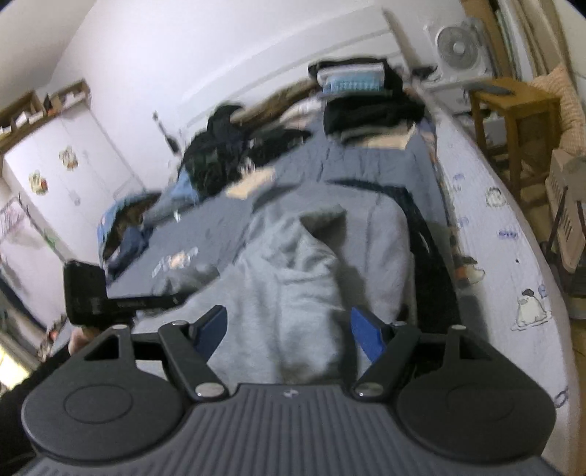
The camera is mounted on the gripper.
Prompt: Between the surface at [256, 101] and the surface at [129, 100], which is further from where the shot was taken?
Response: the surface at [129, 100]

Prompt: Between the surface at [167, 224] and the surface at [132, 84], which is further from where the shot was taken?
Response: the surface at [132, 84]

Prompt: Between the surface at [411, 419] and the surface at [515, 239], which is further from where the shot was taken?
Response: the surface at [515, 239]

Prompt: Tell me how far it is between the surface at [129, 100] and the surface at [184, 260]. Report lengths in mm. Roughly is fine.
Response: ~2148 mm

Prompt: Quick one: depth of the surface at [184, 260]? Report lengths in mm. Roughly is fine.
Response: ~764 mm

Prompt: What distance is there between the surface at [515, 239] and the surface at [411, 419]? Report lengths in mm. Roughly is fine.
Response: ~424 mm

